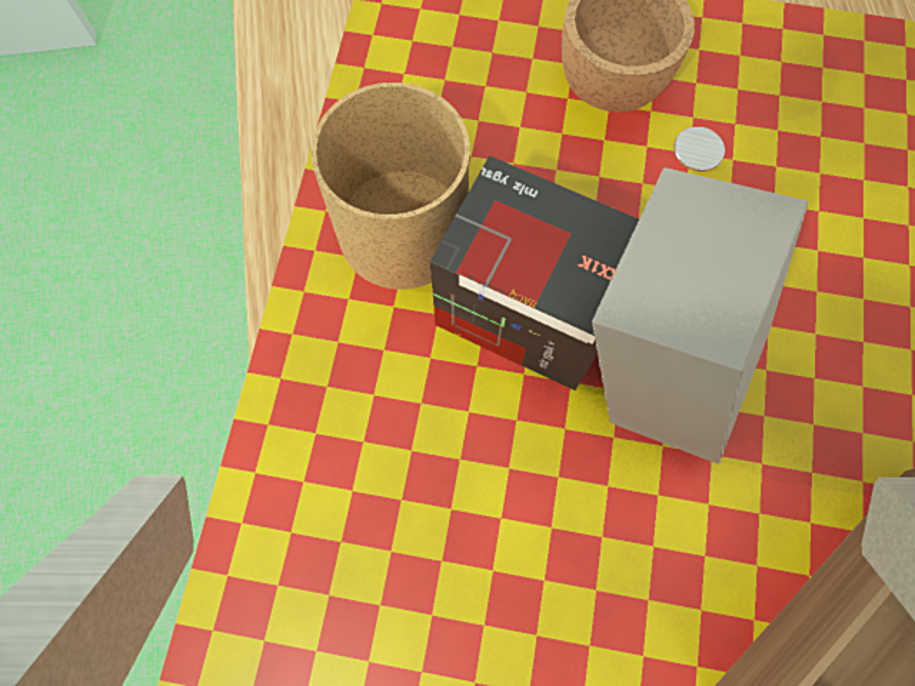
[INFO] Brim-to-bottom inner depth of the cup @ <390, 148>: 0.064 m
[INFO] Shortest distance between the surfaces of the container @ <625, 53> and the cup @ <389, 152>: 0.083 m
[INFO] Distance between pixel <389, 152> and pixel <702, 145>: 0.159 m
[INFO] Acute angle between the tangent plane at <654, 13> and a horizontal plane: 85 deg
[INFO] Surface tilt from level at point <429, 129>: 90 deg
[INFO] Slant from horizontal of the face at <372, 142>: 90 deg
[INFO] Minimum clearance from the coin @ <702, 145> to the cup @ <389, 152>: 0.112 m
